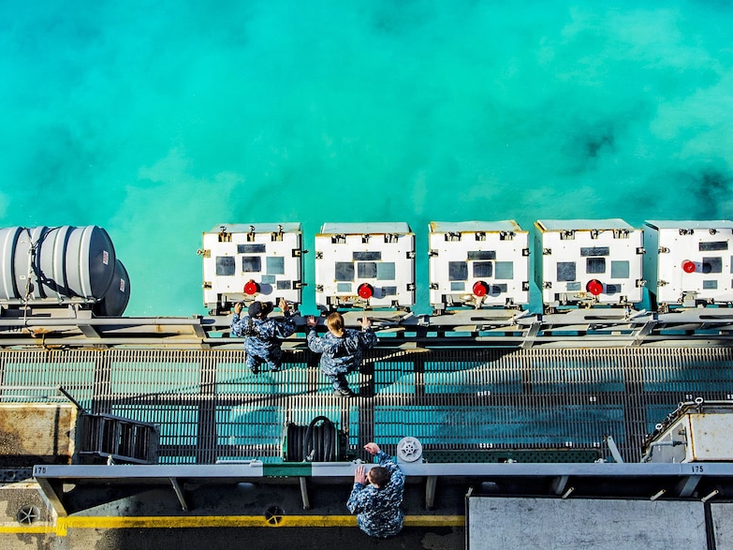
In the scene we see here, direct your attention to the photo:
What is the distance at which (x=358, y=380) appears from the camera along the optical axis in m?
10.6

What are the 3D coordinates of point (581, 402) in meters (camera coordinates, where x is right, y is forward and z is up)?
(2.92, 10.57, -1.73)

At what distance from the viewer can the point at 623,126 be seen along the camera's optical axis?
635 inches

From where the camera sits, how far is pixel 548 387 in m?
10.6

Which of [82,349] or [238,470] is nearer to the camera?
[238,470]

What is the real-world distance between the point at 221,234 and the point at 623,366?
5.71 m

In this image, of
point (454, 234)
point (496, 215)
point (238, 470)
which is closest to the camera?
point (238, 470)

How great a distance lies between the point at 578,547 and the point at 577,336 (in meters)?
3.90

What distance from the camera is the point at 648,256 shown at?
10211mm

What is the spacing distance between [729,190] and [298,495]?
475 inches

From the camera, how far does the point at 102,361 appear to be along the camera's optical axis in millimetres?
10590

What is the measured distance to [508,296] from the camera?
9.73 meters

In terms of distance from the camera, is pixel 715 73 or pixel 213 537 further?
pixel 715 73

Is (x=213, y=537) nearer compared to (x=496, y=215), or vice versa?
(x=213, y=537)

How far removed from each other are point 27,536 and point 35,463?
0.69 m

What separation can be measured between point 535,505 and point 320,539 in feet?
6.73

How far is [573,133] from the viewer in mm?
16068

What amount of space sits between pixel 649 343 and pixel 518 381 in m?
1.85

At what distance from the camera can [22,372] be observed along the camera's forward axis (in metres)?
10.6

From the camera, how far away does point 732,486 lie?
744 cm

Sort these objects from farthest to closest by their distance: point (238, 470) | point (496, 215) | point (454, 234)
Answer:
point (496, 215), point (454, 234), point (238, 470)

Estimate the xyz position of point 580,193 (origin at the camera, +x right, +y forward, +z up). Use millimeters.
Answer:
(4363, 15838, 1661)

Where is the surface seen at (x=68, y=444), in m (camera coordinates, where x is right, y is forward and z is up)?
(-2.98, 7.60, -1.69)
